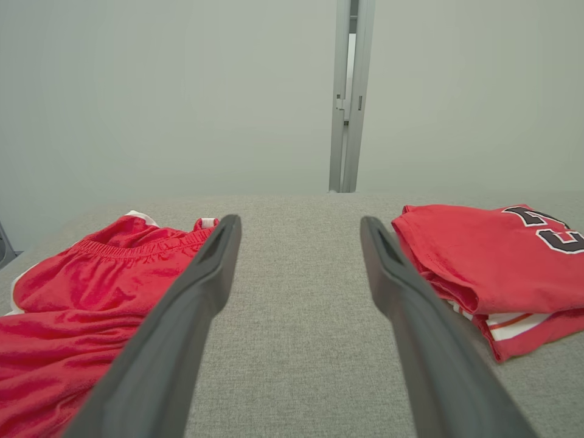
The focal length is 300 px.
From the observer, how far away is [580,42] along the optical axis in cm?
70.0

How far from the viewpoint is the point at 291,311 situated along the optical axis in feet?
0.906

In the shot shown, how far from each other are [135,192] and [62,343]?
704 millimetres

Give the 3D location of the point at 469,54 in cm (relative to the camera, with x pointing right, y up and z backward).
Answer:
(43.6, 40.5, -70.2)

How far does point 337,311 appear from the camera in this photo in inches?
10.84

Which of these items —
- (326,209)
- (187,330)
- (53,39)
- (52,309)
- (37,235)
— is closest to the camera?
(187,330)

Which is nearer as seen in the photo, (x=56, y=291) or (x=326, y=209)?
(x=56, y=291)

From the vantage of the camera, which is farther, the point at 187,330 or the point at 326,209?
the point at 326,209

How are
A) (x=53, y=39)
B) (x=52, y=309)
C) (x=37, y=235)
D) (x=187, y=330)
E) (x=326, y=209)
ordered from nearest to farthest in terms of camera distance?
(x=187, y=330) → (x=52, y=309) → (x=326, y=209) → (x=53, y=39) → (x=37, y=235)

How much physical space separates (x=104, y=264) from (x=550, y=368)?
1.307ft

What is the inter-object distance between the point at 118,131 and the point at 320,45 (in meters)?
0.556

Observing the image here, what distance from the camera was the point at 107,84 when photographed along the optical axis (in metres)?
0.702

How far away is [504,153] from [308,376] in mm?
902

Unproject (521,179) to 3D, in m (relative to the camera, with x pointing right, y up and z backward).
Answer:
(0.692, 0.118, -0.873)

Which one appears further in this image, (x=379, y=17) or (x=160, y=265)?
(x=379, y=17)

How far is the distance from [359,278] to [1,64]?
95.1 centimetres

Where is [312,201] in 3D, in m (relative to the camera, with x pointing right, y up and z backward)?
(0.035, 0.029, -0.490)

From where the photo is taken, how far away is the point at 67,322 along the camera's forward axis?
0.225 m

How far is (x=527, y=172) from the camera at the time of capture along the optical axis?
863mm

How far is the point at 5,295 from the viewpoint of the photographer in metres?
0.313

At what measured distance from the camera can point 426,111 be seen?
762 mm

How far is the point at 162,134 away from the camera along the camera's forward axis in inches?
30.11

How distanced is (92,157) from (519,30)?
1133mm
